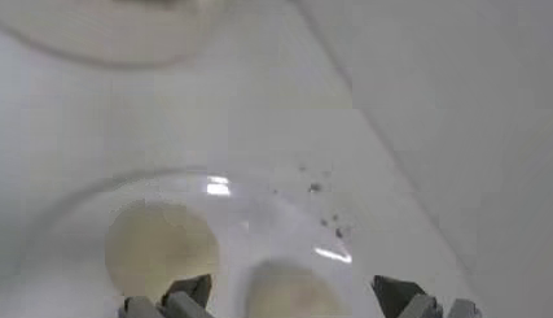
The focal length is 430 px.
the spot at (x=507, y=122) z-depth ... 43.8cm
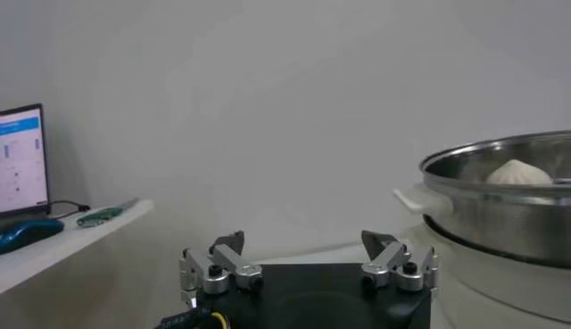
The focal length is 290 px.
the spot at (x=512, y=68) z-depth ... 60.2cm
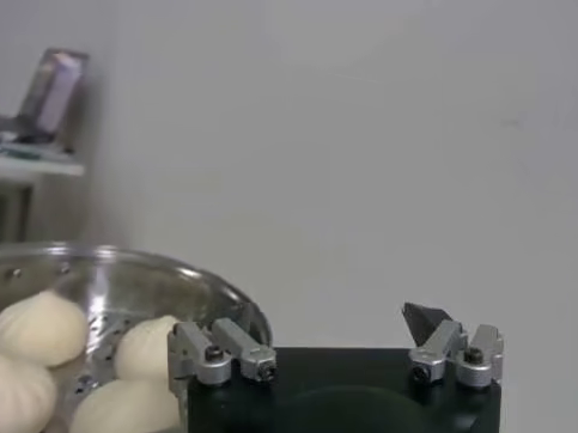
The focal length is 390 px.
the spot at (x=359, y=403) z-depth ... 12.9cm
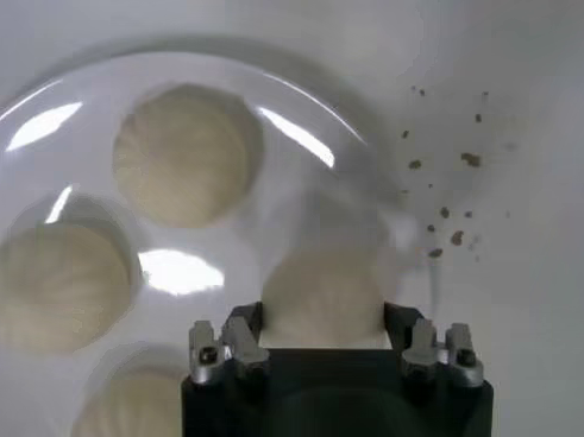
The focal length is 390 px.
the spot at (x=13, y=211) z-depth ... 24.8cm
